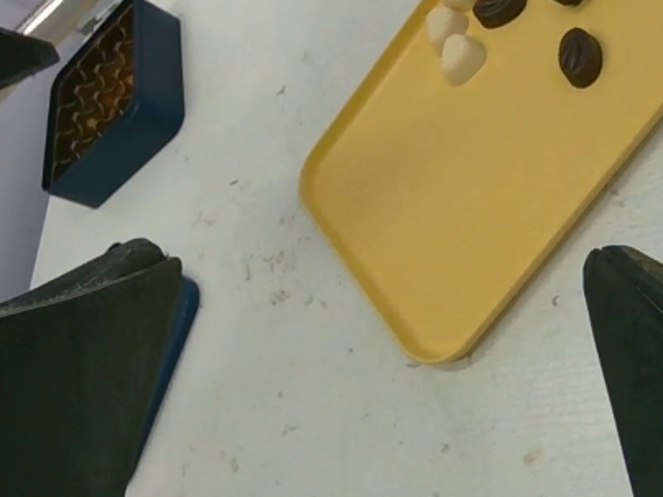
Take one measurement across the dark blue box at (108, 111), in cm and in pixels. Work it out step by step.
True size ≈ 22.7 cm
Edge pixels: (43, 186), (179, 32)
Size in the image = sqrt((179 - 43)^2 + (186 - 32)^2) = 205 px
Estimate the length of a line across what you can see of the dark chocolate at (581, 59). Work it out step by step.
True size ≈ 3.4 cm
Edge pixels: (567, 31), (593, 83)
Size in the image = sqrt((593 - 567)^2 + (83 - 31)^2) = 58 px
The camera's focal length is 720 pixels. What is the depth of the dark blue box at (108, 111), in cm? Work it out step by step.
Distance = focal length * true size / size in the image = 720 * 22.7 / 205 = 79.7 cm
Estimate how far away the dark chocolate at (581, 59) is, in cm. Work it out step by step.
Distance = focal length * true size / size in the image = 720 * 3.4 / 58 = 42.2 cm
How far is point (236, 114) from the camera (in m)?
0.679
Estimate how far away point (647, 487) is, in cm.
11.8
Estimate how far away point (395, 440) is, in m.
0.427
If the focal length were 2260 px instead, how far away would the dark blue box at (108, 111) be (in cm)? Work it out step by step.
Distance = focal length * true size / size in the image = 2260 * 22.7 / 205 = 250.3 cm
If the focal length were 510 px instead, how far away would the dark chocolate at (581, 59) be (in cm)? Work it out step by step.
Distance = focal length * true size / size in the image = 510 * 3.4 / 58 = 29.9 cm
